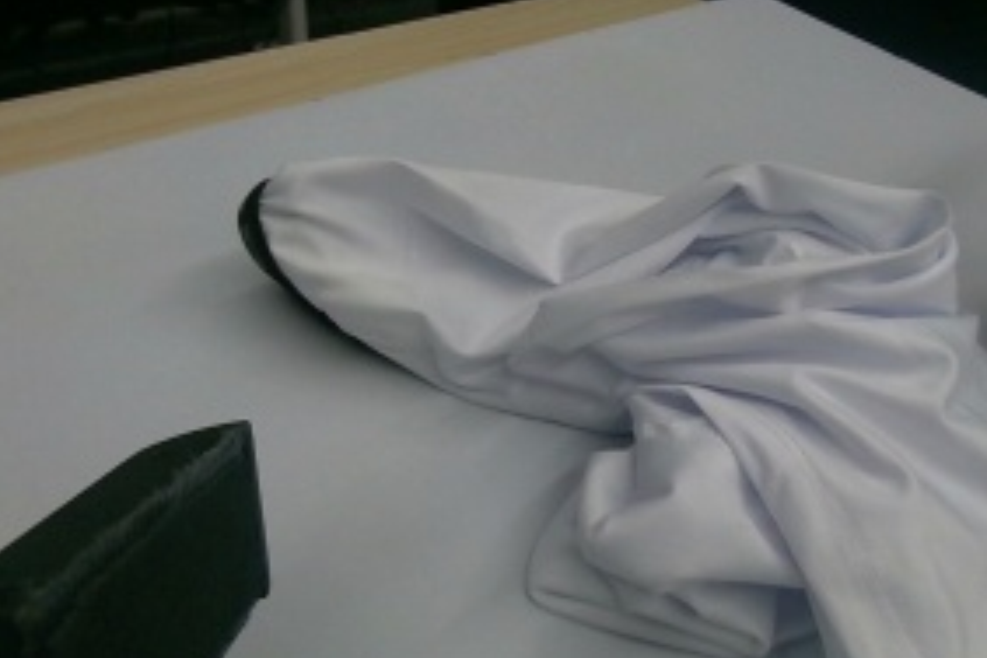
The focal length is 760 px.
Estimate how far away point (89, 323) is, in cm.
24.3
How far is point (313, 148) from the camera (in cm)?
33.3
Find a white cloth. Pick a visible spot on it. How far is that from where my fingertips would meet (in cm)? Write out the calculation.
Where the fingertips would meet: pixel (632, 449), depth: about 11.4 cm
White cloth: pixel (722, 320), depth: about 20.5 cm
Ahead = object depth - fingertip depth = 20.5 - 11.4 = 9.1 cm
Right of the fingertips: about 3.2 cm
Down from the fingertips: about -2.9 cm
Distance = sqrt(ahead^2 + right^2 + down^2) = sqrt(9.1^2 + 3.2^2 + (-2.9)^2) = 10.1 cm
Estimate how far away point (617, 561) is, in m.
0.177
